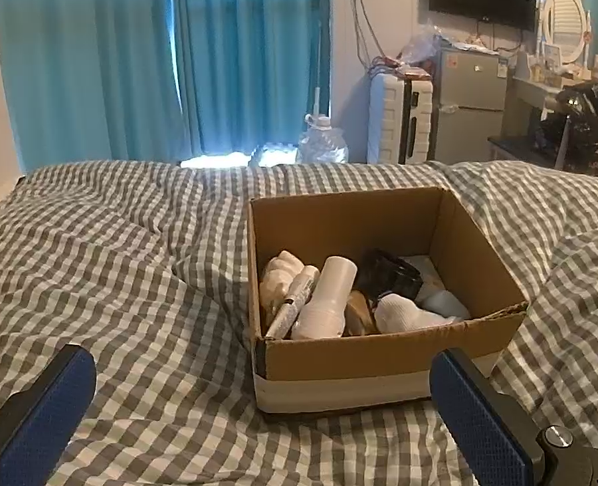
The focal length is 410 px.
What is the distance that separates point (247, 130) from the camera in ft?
8.09

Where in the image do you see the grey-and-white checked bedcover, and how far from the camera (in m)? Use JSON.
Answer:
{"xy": [145, 477], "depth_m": 0.203}

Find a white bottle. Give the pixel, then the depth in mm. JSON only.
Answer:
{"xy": [328, 297], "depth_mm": 369}

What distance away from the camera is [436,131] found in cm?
203.9

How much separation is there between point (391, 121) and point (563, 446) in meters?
2.07

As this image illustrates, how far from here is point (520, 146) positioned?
68.03 inches

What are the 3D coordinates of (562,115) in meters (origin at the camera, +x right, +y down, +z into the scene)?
(1.105, -0.513, 1.385)

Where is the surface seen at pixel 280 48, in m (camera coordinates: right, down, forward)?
(-0.091, -1.151, 2.238)

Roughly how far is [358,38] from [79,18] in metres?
1.58

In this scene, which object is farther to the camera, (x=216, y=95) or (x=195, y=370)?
(x=216, y=95)

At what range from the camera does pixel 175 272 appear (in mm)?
479

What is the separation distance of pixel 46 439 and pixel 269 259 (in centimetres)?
37.9

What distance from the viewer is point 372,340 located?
0.881 ft

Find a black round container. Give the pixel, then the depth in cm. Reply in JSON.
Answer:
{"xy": [388, 274], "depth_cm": 41.1}

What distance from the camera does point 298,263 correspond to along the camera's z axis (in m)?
0.43

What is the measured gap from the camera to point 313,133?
5.946 feet

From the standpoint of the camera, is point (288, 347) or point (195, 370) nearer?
point (288, 347)

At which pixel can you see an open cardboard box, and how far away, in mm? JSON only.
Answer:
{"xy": [345, 364], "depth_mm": 280}

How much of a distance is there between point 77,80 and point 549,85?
7.977 feet

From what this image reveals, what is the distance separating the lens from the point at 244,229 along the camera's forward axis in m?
0.54

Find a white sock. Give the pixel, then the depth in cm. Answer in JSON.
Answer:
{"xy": [411, 314], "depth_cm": 35.9}

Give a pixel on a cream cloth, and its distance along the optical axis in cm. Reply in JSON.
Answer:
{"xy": [282, 277], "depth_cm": 40.3}

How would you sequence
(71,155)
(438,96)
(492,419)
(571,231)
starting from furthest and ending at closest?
(438,96) > (71,155) > (571,231) > (492,419)
